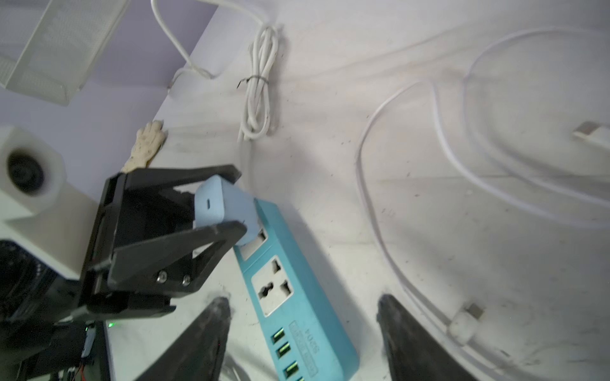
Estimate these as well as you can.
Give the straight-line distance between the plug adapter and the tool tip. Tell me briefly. roughly 92 mm
